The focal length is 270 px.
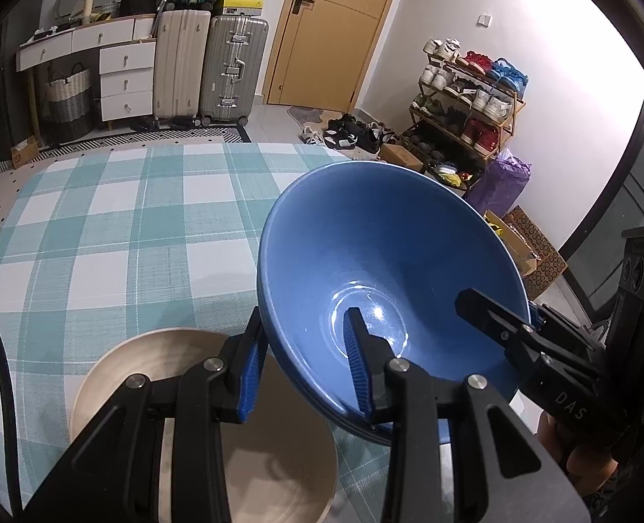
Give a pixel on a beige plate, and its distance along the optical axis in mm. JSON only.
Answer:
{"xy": [270, 458], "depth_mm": 194}

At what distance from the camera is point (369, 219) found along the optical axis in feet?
0.69

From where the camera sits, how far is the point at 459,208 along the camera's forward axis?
0.674ft

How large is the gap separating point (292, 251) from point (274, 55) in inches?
108.94

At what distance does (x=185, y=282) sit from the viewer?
0.30 m

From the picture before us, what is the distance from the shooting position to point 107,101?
3.703 ft

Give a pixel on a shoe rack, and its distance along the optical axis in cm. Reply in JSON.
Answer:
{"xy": [464, 100], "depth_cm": 135.3}

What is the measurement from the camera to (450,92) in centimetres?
142.9

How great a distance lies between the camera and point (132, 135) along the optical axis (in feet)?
4.55

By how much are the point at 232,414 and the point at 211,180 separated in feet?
1.51

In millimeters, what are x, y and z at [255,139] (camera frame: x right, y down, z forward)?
(-491, -904, 1766)

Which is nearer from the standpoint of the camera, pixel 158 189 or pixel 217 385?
pixel 217 385

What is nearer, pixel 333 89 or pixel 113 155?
pixel 113 155

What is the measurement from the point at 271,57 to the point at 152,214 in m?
2.56

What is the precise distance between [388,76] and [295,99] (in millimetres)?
1116

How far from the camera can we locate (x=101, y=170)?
0.36m

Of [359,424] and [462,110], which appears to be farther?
[462,110]

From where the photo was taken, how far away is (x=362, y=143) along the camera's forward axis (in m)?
2.07

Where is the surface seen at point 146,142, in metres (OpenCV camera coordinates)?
(-1.207, -0.805, 1.380)
